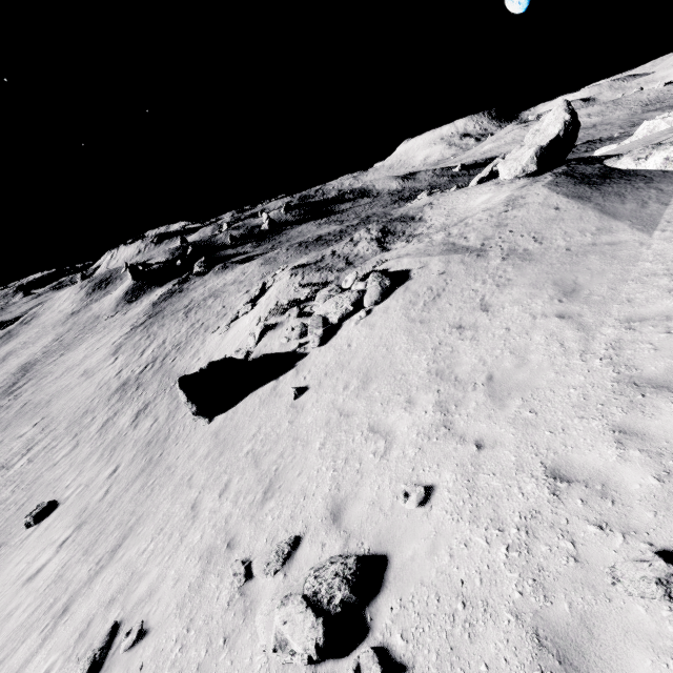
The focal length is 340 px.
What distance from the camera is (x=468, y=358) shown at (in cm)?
867

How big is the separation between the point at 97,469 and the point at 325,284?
1570cm

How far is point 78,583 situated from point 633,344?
15.7 meters

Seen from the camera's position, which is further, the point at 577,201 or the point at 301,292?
the point at 301,292

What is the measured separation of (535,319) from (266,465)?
8.28m

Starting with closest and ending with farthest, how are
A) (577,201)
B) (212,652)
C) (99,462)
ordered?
(212,652)
(577,201)
(99,462)

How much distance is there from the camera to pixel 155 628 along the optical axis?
6.79m

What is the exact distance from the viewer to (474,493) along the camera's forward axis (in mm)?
5398

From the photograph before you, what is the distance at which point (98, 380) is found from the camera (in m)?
31.9

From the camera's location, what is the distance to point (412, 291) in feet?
43.8

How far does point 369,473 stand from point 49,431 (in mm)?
30647

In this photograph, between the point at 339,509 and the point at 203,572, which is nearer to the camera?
the point at 339,509

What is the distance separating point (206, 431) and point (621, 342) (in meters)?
14.1

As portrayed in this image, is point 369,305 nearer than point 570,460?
No

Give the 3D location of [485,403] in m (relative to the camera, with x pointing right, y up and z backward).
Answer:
(3.09, -1.39, -7.00)

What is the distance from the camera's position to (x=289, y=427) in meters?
10.8

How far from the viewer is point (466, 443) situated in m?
6.35

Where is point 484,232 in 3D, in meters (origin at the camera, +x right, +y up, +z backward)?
(6.57, 4.61, -14.97)

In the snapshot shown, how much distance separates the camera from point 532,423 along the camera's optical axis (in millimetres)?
5996

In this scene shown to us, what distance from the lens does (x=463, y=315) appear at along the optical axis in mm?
10469

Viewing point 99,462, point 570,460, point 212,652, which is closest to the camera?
point 570,460

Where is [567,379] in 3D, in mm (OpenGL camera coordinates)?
(4434, -818, -6465)

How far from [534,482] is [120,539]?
12.4 meters
